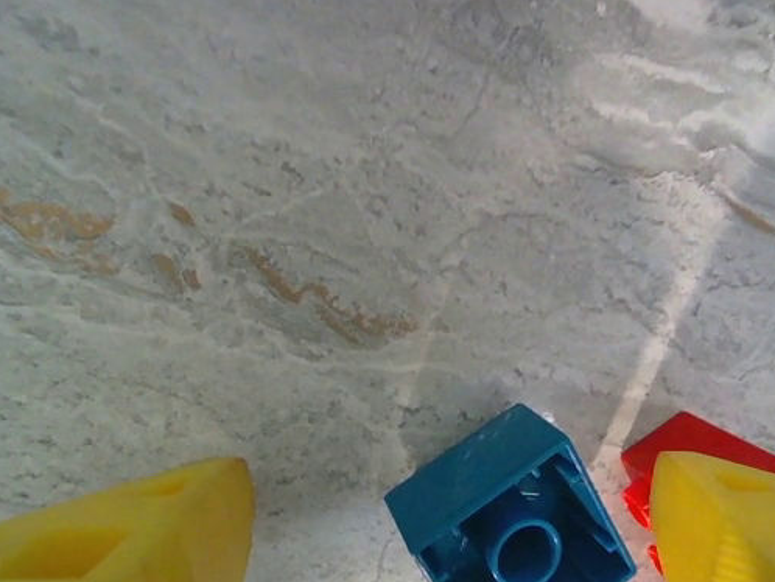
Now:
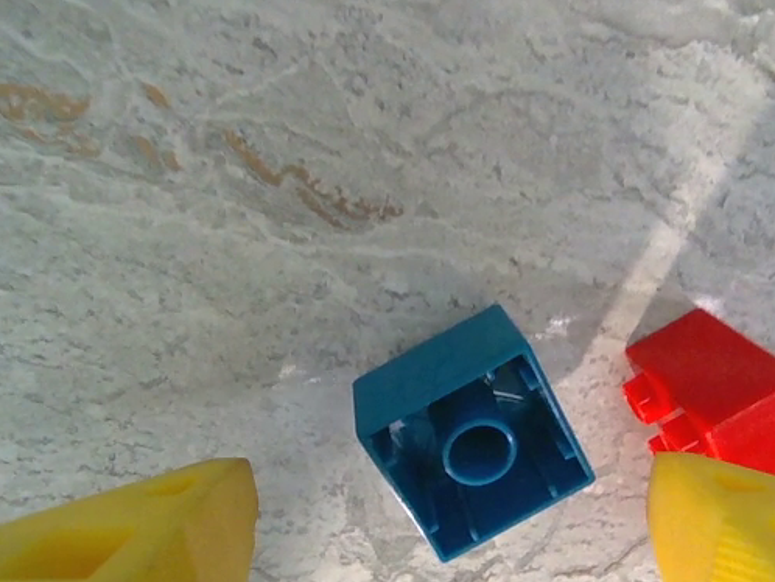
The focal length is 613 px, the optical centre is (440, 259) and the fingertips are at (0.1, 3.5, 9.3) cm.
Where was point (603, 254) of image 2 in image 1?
[597, 362]
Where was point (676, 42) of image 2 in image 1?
[650, 172]
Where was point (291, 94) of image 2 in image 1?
[315, 214]
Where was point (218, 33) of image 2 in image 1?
[249, 157]
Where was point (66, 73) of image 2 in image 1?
[93, 193]
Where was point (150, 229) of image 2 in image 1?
[163, 349]
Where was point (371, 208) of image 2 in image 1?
[387, 323]
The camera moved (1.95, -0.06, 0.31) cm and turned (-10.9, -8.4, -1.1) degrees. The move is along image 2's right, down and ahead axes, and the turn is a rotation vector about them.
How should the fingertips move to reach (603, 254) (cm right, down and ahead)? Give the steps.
In image 1: (597, 362)
Lens distortion: small
With the camera's turn undone = (597, 362) rotated by (10.9, 8.4, 1.1) degrees = (693, 250)
Disparity in x = 693 - 603 = 90 px
Pixels from centre = 693 - 440 = 253 px
Depth = (focal length * move right - pixels from centre * move ahead) / disparity = (613 * 1.95 - 253 * 0.31) / 90 = (1195.35 - 78.43) / 90 = 1116.92 / 90 = 12.4 cm
Right of the camera = (x - centre x) * depth / focal length = (603 - 440) * 12.4 / 613 = 3.3 cm
Down from the camera = (y - centre y) * depth / focal length = (254 - 259) * 12.4 / 613 = -0.1 cm
Offset = (right, down, depth) - fingertips = (3.3, -0.1, 12.4) - (0.1, 3.5, 9.3) = (3.2, -3.6, 3.1) cm
Between the fingers? no
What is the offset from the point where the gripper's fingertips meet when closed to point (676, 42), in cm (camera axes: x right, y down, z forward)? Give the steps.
In image 1: (650, 172)
Lens distortion: small
With the camera's turn undone = (650, 172) rotated by (10.9, 8.4, 1.1) degrees = (773, 43)
Disparity in x = 773 - 676 = 97 px
Pixels from centre = 773 - 440 = 333 px
Depth = (focal length * move right - pixels from centre * move ahead) / disparity = (613 * 1.95 - 333 * 0.31) / 97 = (1195.35 - 103.23) / 97 = 1092.12 / 97 = 11.3 cm
Right of the camera = (x - centre x) * depth / focal length = (676 - 440) * 11.3 / 613 = 4.4 cm
Down from the camera = (y - centre y) * depth / focal length = (42 - 259) * 11.3 / 613 = -4.0 cm
Offset = (right, down, depth) - fingertips = (4.4, -4.0, 11.3) - (0.1, 3.5, 9.3) = (4.3, -7.5, 2.0) cm
Between the fingers? no
